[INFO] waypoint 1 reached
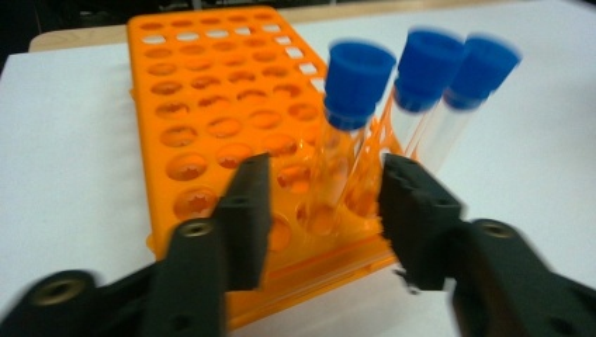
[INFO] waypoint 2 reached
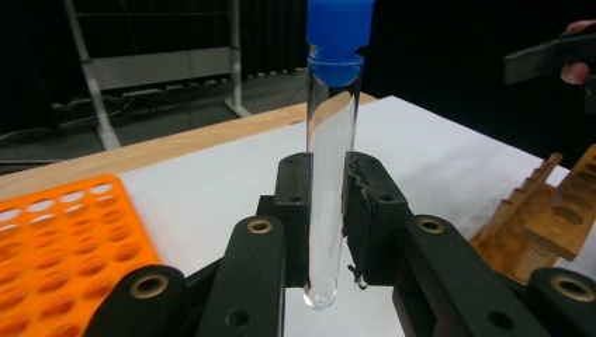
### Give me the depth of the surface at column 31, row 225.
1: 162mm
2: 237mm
2

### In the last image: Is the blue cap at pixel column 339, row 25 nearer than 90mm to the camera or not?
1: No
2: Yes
2

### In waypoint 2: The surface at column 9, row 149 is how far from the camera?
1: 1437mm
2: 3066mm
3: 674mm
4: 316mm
1

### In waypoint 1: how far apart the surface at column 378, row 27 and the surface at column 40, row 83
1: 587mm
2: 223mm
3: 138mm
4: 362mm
4

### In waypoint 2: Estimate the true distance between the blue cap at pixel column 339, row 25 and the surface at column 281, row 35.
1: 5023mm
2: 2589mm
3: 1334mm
2

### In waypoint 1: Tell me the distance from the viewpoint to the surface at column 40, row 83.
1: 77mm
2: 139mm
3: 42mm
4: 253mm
4

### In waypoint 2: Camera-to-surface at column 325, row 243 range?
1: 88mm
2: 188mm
1

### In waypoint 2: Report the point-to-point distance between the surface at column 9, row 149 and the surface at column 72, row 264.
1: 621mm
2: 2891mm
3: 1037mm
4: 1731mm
4

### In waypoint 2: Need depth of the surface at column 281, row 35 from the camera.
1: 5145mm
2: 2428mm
2

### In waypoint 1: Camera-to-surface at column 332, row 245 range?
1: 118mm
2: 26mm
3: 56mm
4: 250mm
1

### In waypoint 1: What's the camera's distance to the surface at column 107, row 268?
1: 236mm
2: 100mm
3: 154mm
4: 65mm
3

